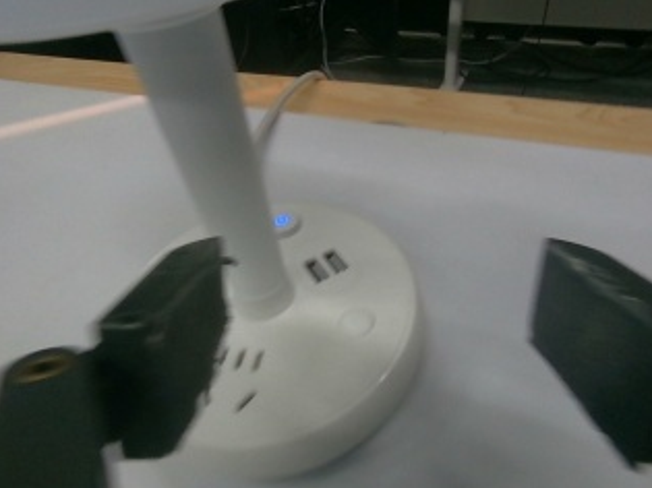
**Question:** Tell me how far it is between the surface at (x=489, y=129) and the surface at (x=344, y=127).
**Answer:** ~109mm.

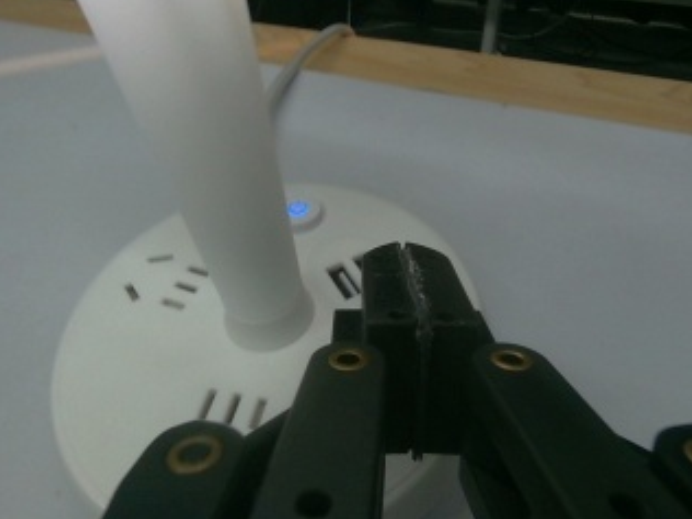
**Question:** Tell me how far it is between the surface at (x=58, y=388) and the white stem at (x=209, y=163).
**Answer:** ~79mm.

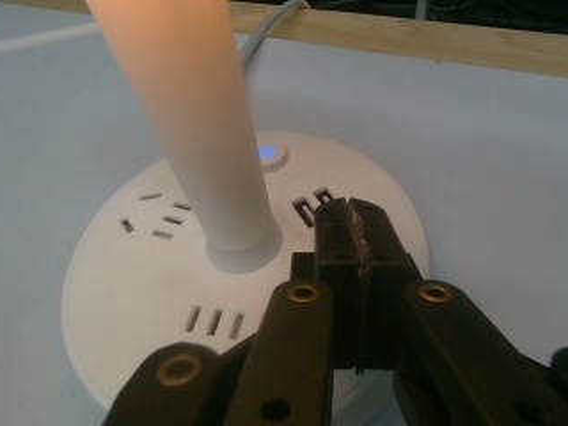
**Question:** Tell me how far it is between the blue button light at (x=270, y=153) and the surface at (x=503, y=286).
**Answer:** ~99mm.

